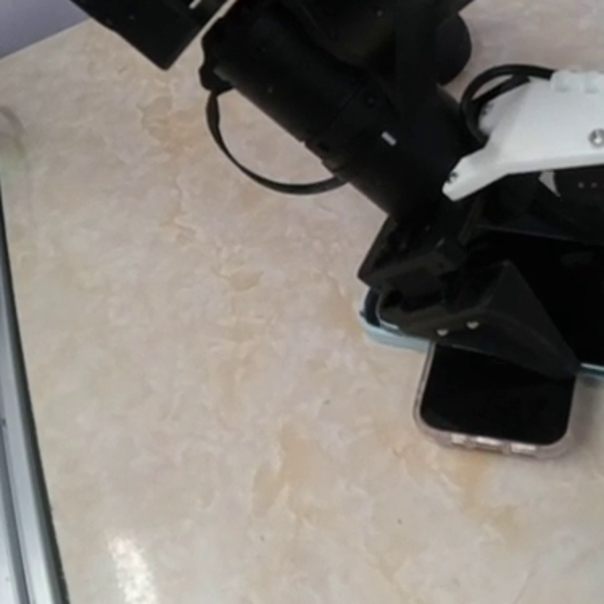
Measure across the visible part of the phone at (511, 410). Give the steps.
True size ~ 7.2 cm
Edges: (418, 389), (571, 424)
Size in the image = sqrt((571 - 418)**2 + (424 - 389)**2) = 157 px
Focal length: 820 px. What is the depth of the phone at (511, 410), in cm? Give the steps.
Depth = focal length * true size / size in the image = 820 * 7.2 / 157 = 37.6 cm
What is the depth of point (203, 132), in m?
0.581
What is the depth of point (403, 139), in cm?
31.8
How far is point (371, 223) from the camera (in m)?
0.488
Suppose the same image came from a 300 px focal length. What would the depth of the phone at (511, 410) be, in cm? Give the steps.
Depth = focal length * true size / size in the image = 300 * 7.2 / 157 = 13.8 cm
